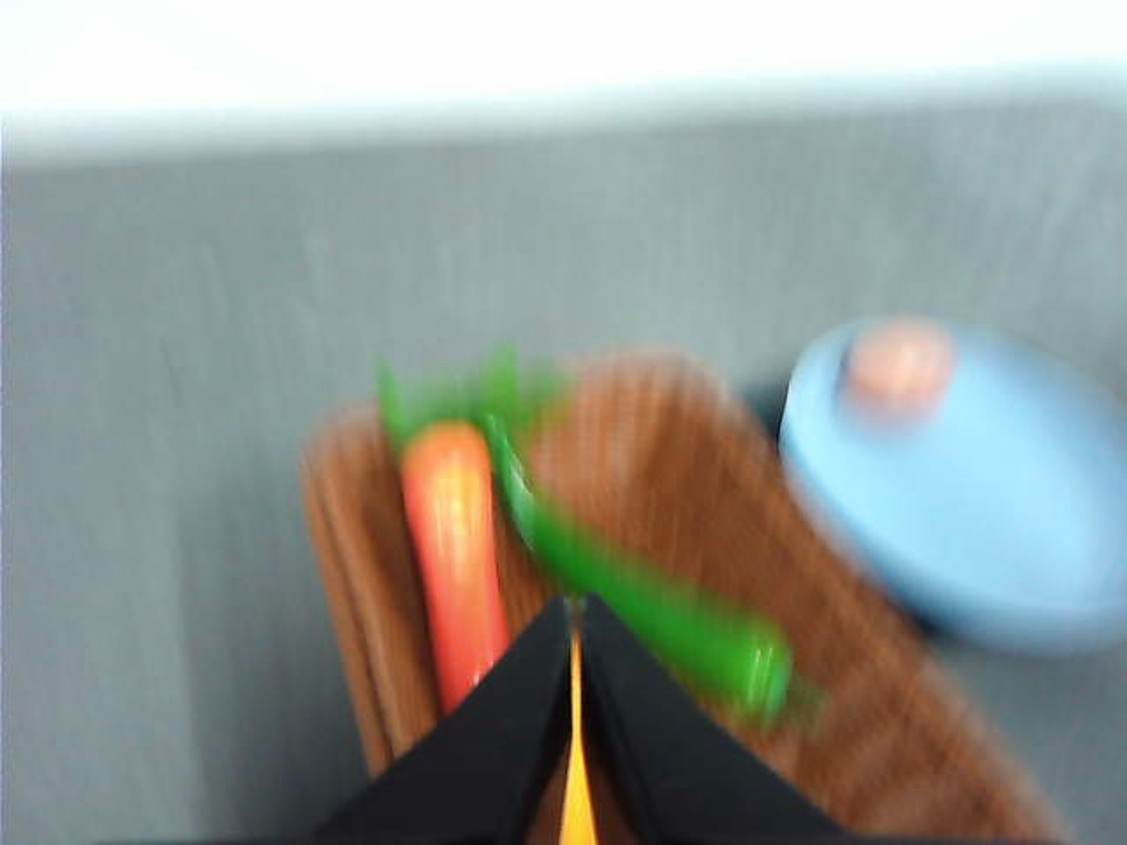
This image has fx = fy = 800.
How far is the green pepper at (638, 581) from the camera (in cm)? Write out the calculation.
Real size ≈ 15.0 cm
Edges: (496, 475), (786, 693)
Apparent size = sqrt((786 - 496)^2 + (693 - 475)^2) = 363 px
Depth = focal length * real size / apparent size = 800 * 15.0 / 363 = 33.1 cm
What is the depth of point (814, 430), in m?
0.48
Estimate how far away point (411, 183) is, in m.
0.66
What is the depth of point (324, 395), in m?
0.47
